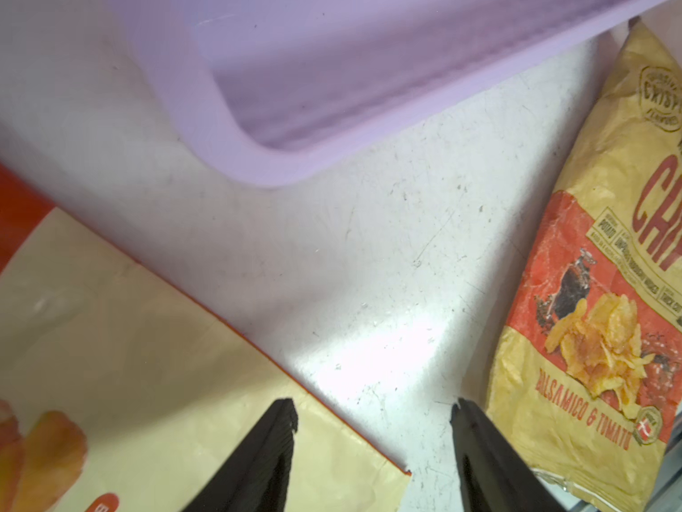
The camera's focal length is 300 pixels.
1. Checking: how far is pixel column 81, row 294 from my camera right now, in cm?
I'd say 11.7 cm.
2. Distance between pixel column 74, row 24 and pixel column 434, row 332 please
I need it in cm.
Close to 20.7 cm.
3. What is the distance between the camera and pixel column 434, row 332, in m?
Depth: 0.173 m.
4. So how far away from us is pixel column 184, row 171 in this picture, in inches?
5.4 in or so.
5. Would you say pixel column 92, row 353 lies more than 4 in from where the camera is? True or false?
true
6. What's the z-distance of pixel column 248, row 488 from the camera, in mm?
About 68 mm.
